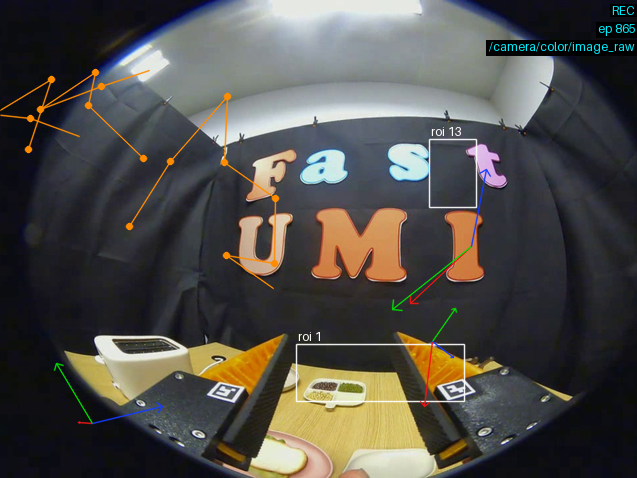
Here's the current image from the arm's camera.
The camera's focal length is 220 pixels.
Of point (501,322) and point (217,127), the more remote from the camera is point (217,127).
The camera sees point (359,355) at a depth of 0.72 meters.
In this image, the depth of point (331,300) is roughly 0.82 meters.
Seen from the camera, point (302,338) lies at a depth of 0.82 meters.
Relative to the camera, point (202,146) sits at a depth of 1.24 meters.
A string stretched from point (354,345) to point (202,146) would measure 1.63 meters.
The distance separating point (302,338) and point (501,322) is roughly 0.82 meters.
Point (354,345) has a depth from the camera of 0.73 meters.
